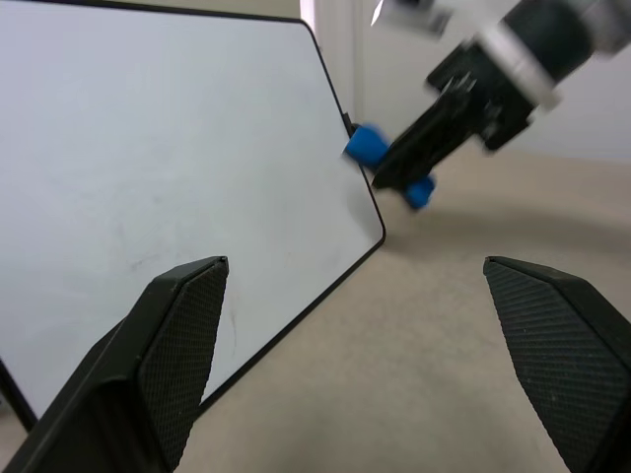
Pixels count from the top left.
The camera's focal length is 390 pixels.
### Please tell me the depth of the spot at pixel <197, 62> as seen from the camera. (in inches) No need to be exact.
9 inches

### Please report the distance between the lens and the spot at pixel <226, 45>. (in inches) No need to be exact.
10 inches

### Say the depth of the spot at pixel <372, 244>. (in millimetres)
347 millimetres

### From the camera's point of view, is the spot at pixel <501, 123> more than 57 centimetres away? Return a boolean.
false

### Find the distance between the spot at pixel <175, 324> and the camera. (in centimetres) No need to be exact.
7 centimetres

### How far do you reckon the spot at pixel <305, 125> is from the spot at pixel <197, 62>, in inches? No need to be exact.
4 inches

